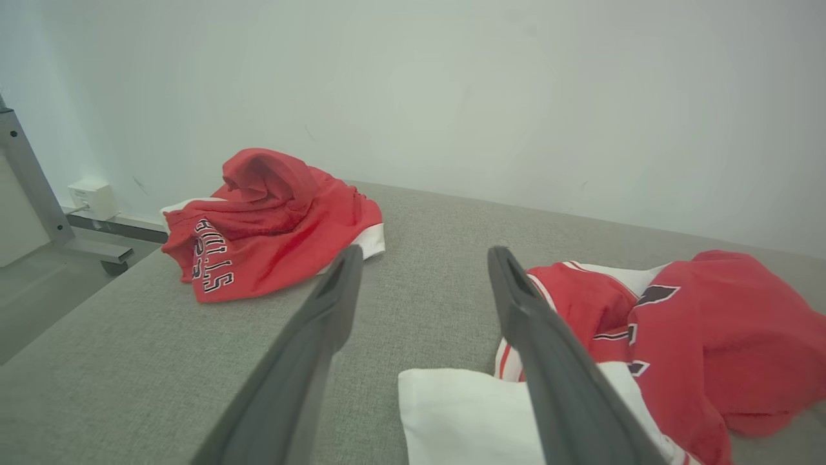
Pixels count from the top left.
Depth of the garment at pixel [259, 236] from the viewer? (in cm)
27 centimeters
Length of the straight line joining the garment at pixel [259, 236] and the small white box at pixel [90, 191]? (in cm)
87 centimeters
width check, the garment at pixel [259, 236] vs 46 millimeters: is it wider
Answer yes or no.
Yes
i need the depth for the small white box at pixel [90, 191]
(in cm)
77 centimeters
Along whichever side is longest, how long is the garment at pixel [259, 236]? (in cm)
19 centimeters
